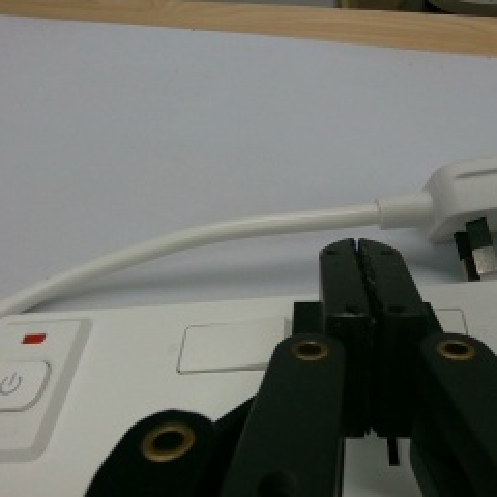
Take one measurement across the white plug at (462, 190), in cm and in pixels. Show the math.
True size: about 1.7 cm
Edge pixels: (456, 165), (470, 221)
Size in the image = sqrt((470 - 456)^2 + (221 - 165)^2) = 58 px
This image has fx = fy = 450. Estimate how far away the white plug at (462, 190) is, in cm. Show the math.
Distance from the camera = focal length * true size / size in the image = 450 * 1.7 / 58 = 13.2 cm
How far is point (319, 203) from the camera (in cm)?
18.4
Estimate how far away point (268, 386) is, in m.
0.063
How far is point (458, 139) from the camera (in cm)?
20.0
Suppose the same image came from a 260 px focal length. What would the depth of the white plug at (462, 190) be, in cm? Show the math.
Distance from the camera = focal length * true size / size in the image = 260 * 1.7 / 58 = 7.6 cm
